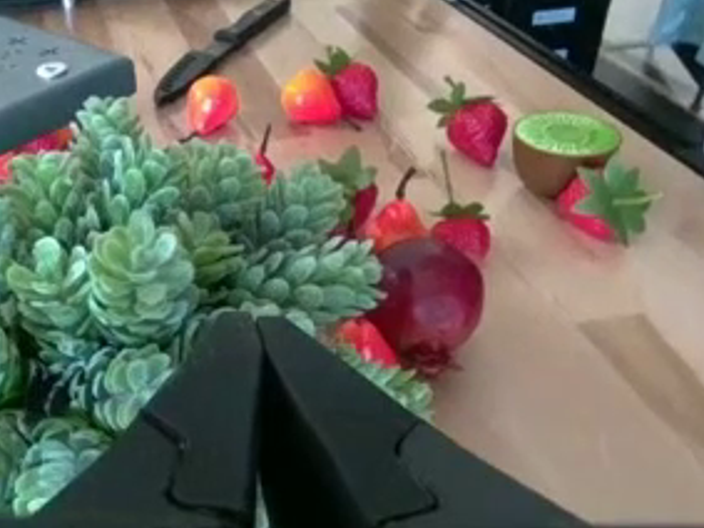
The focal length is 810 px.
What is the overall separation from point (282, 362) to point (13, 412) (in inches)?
3.64

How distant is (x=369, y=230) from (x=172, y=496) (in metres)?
0.334

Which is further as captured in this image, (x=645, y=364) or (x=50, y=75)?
(x=645, y=364)

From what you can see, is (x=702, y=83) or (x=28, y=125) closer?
(x=28, y=125)

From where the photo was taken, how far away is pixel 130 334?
0.155 meters

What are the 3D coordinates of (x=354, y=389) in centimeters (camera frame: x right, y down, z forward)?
(0.0, 1.3, 8.3)

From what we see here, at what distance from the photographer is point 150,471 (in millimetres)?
63

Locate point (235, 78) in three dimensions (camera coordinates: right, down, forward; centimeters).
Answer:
(-8.8, -13.9, 59.6)

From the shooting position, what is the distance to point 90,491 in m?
0.060

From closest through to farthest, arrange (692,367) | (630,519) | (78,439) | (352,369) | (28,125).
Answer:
(352,369), (78,439), (28,125), (630,519), (692,367)

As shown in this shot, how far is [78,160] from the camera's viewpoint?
18.9 centimetres

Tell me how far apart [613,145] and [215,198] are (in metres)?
0.315

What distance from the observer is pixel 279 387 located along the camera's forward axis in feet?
0.283

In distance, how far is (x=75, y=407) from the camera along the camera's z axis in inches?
6.23

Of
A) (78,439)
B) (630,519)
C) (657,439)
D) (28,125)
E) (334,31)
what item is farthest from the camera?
(334,31)

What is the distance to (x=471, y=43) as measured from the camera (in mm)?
672

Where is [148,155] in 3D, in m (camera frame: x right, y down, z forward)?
(-0.045, -0.024, 0.174)

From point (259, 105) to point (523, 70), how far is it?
0.674ft

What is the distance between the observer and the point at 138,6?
72.8 centimetres

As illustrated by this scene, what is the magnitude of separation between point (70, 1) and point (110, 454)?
72.8 cm

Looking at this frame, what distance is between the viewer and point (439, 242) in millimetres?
357

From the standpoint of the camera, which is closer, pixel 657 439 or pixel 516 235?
pixel 657 439

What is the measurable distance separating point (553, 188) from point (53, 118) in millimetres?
303
